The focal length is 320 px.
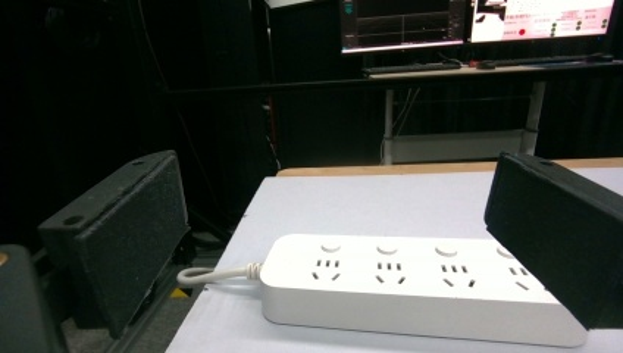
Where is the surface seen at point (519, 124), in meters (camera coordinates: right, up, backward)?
(1.345, 0.340, -2.051)

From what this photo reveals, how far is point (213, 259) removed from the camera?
1509 mm

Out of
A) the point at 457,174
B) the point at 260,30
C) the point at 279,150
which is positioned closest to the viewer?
the point at 457,174

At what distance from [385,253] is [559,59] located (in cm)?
158.9

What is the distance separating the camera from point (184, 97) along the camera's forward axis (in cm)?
122.1

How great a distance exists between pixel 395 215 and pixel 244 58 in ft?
4.390

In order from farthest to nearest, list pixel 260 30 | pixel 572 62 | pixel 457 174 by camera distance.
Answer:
pixel 260 30 > pixel 572 62 > pixel 457 174

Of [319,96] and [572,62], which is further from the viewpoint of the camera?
[319,96]

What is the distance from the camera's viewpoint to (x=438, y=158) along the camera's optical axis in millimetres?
1886

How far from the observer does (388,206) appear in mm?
379

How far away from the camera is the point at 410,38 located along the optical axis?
5.373ft

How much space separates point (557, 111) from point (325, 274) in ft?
7.951

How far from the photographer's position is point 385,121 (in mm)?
1793

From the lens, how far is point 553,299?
180 mm

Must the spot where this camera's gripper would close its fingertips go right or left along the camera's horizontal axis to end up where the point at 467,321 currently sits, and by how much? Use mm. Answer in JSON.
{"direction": "right", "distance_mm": 84}

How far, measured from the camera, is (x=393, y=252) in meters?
0.233

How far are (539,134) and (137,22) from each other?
92.50 inches

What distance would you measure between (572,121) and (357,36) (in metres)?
1.503

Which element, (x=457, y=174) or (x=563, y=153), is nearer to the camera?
(x=457, y=174)

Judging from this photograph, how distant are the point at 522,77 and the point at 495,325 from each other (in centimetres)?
113.8

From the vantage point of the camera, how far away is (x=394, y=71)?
1.528 metres

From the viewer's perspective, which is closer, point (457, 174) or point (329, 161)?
point (457, 174)

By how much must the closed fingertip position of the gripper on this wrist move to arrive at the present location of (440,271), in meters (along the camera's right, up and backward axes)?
(0.075, -0.061, -0.099)

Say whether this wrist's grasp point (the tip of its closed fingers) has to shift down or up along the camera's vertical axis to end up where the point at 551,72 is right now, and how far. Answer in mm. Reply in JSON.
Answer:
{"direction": "up", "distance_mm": 346}

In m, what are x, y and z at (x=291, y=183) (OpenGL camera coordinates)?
(-0.029, -0.009, -0.471)

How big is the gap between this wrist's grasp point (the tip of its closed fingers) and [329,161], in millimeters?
2058

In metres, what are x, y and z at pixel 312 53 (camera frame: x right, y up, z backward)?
(0.003, 0.787, -2.037)
